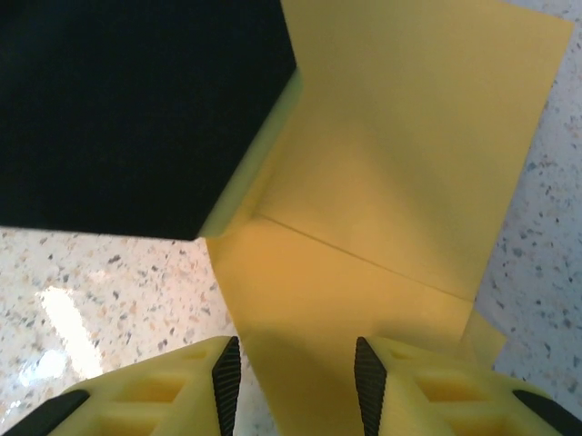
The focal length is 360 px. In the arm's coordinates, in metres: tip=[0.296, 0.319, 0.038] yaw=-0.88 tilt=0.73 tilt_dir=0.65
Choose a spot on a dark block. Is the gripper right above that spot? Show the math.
Dark block: pixel (136, 109)
Going straight down, the gripper lands at: (294, 346)
Error right in the image ≈ -0.022 m
Error up in the image ≈ 0.033 m
Image right, in the arm's axes = (cos(yaw), sin(yaw)) = (cos(-0.88), sin(-0.88)) = (0.637, -0.771)
Image up, in the arm's axes = (-sin(yaw), cos(yaw)) = (0.771, 0.637)
Move = error right × image right + error up × image up = -0.022 × (0.637, -0.771) + 0.033 × (0.771, 0.637) = (0.011, 0.038) m
New position = tip + move = (0.296, 0.319) + (0.011, 0.038) = (0.307, 0.357) m
Distance to move = √(0.011² + 0.038²) = 0.040 m
Lined up (within 0.02 m)? 0.040 ≥ 0.02, so no
